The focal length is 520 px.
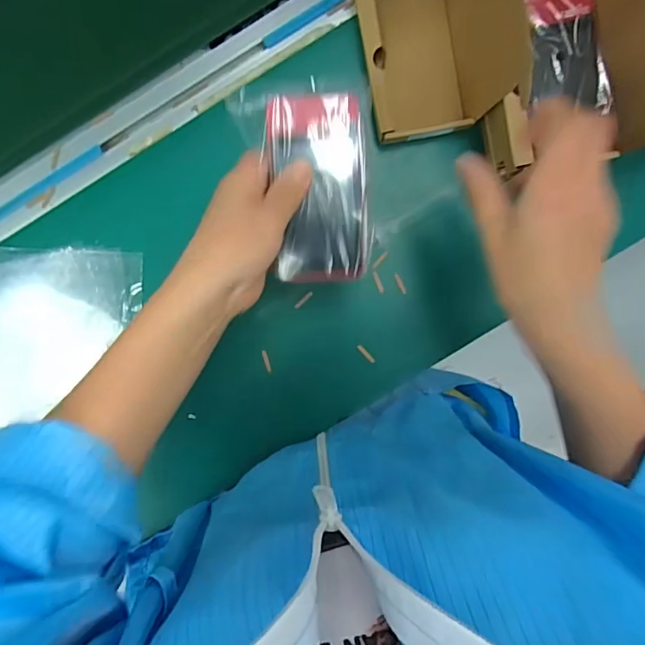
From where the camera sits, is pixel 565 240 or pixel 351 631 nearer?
pixel 351 631

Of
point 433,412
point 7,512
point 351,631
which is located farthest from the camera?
point 433,412

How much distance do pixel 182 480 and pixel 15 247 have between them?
258 mm

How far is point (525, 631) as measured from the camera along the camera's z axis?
187 millimetres

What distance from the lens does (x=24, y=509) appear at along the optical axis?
0.242m

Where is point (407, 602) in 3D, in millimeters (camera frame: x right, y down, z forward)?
(31, 101, 188)

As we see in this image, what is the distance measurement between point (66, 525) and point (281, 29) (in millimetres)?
416

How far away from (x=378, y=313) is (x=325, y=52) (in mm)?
239

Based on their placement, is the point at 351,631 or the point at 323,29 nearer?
the point at 351,631

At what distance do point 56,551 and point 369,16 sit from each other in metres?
0.434

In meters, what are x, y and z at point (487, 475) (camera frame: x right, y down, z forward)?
(0.090, 0.084, 0.285)

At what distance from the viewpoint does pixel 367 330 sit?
1.604ft

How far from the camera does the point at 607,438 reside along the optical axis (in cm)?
30.1

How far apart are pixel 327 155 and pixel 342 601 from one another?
0.255 meters

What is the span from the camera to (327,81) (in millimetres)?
463

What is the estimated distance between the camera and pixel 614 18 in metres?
0.359

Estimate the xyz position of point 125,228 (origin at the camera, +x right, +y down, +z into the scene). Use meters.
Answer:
(-0.177, -0.084, 0.462)

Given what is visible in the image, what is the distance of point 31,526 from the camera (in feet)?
0.789

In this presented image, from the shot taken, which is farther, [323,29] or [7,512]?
[323,29]

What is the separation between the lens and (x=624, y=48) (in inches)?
13.93

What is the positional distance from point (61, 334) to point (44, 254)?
0.241 feet

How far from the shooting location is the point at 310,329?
1.589ft

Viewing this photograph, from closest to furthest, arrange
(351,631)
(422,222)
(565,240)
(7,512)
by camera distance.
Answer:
(351,631)
(7,512)
(565,240)
(422,222)
